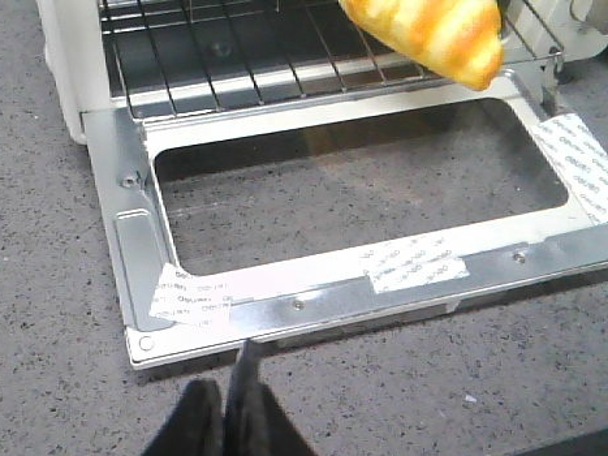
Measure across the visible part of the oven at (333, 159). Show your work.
Actual span ≈ 28.2 cm
Opposite edges: (96, 183), (591, 134)
Apparent span = √((591 - 96)² + (183 - 134)²) = 497 px
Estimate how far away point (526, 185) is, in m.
0.397
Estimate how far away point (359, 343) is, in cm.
33.6
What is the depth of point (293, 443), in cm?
9.5
